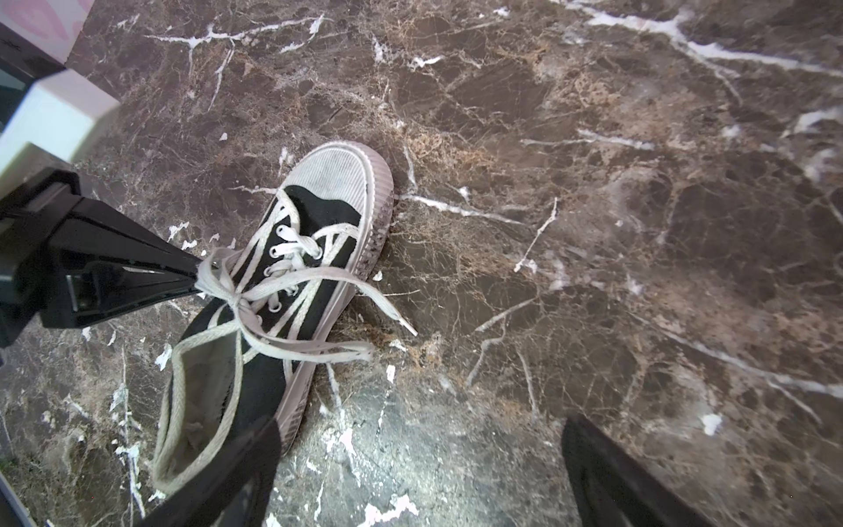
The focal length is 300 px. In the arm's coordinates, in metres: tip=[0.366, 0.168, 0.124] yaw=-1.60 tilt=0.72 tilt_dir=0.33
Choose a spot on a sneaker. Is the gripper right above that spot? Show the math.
Sneaker: pixel (253, 346)
Where the gripper would land: (467, 377)
Offset right in the picture ≈ -0.119 m
Offset up in the picture ≈ 0.022 m
Picture right, in the arm's axes = (cos(yaw), sin(yaw)) = (cos(-1.60), sin(-1.60)) = (-0.029, -1.000)
Picture up, in the arm's axes = (-sin(yaw), cos(yaw)) = (1.000, -0.029)
Move = offset right × picture right + offset up × picture up = -0.119 × (-0.029, -1.000) + 0.022 × (1.000, -0.029) = (0.025, 0.118) m
Target = tip + move = (0.366, 0.168) + (0.025, 0.118) = (0.391, 0.286) m
Length of the move = √(0.025² + 0.118²) = 0.121 m
Lined up (within 0.02 m)? 0.121 ≥ 0.02, so no
